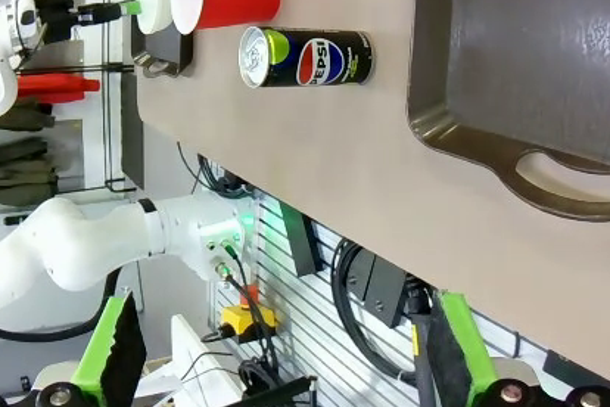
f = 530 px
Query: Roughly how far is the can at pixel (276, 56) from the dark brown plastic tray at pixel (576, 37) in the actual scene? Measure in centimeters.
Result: About 22.8 centimeters
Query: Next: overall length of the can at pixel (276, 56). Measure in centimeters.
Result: About 12.1 centimeters
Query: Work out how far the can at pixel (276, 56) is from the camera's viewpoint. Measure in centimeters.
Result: About 42.3 centimeters
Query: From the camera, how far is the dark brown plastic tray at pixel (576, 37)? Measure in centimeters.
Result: About 30.2 centimeters
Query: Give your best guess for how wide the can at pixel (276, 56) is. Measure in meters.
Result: About 0.046 meters
